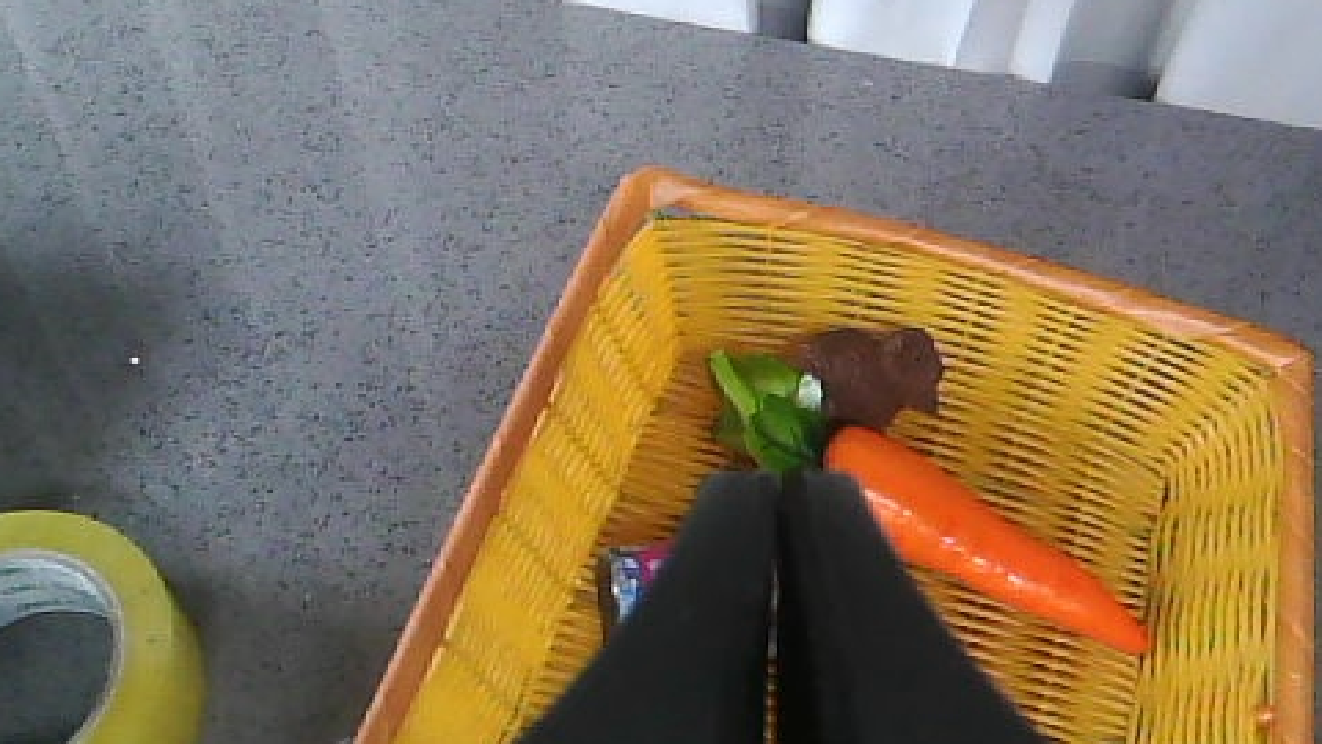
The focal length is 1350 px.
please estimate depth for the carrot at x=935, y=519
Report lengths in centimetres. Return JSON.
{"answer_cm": 49.8}
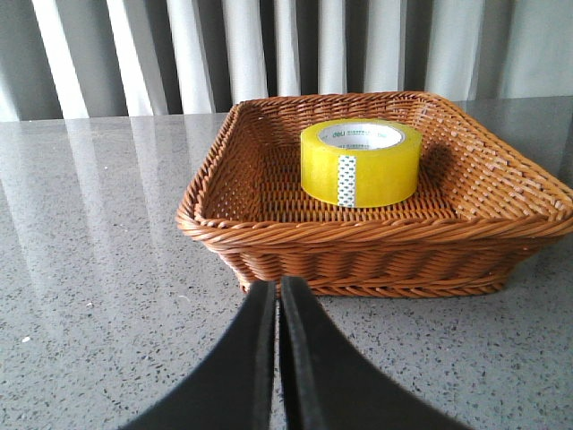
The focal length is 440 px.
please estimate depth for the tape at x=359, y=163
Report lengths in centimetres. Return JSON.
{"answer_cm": 36.9}
